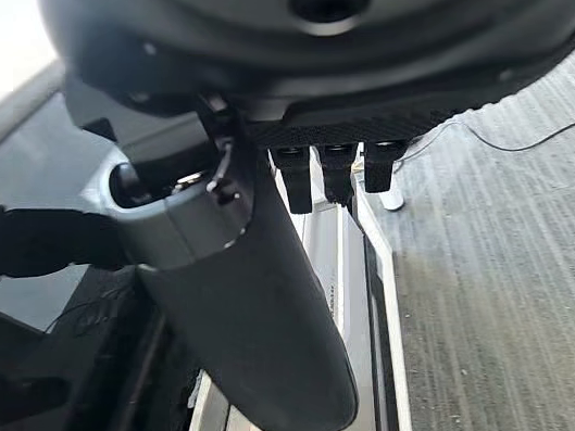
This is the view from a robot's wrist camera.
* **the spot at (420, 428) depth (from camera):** 58.9 cm
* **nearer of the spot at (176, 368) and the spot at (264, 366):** The spot at (264, 366)
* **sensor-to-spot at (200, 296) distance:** 6.4 cm
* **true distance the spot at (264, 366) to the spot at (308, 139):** 5.2 cm
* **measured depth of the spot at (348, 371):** 9.3 cm
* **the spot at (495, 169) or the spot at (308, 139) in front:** The spot at (308, 139)
